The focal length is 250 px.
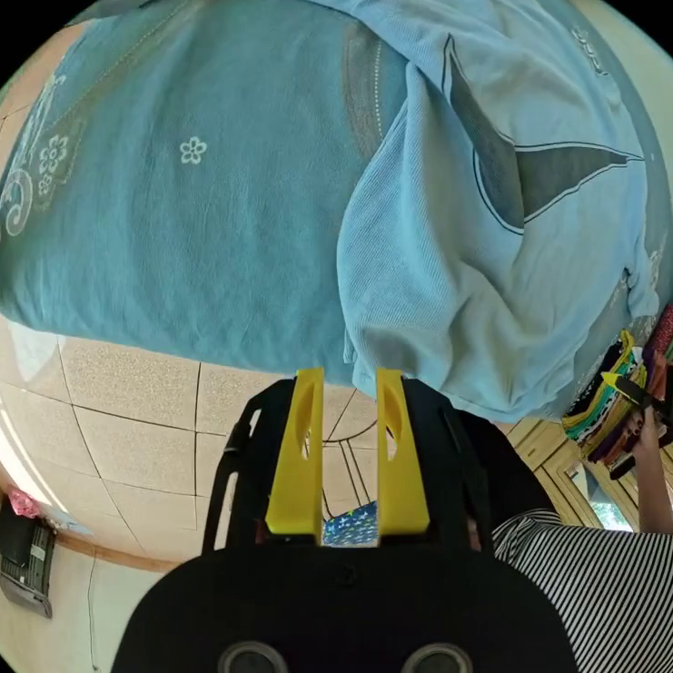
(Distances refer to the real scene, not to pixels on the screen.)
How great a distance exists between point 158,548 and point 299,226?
123.01 inches

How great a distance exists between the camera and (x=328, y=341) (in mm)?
238

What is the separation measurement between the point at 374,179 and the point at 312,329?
0.136m

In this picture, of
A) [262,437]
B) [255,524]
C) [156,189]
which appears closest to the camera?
[255,524]

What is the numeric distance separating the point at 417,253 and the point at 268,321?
0.145 meters

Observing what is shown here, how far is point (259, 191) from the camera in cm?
16.8

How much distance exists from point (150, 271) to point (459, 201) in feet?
0.881

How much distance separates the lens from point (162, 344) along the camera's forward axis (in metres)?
0.206

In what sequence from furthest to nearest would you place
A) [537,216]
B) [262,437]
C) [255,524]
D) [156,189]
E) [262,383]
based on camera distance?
[262,383] > [537,216] > [156,189] > [262,437] > [255,524]

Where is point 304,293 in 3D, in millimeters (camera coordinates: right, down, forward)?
(-26, -36, 212)

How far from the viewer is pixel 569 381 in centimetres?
42.2

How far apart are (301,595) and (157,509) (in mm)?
1941

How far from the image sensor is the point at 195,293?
0.621ft

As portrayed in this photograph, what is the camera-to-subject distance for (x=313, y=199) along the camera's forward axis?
179 mm

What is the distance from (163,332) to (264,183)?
147 mm

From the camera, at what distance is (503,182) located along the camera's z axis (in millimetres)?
205

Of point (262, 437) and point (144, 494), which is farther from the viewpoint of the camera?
point (144, 494)

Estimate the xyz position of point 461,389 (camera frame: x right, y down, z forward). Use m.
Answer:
(0.178, 0.070, 0.329)

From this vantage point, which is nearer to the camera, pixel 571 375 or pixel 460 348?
pixel 460 348

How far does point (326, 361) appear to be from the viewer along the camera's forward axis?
249mm

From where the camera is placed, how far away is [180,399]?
0.792 meters

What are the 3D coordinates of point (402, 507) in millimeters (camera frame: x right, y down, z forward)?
(18, 46, 58)

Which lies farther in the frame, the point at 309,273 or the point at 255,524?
the point at 309,273
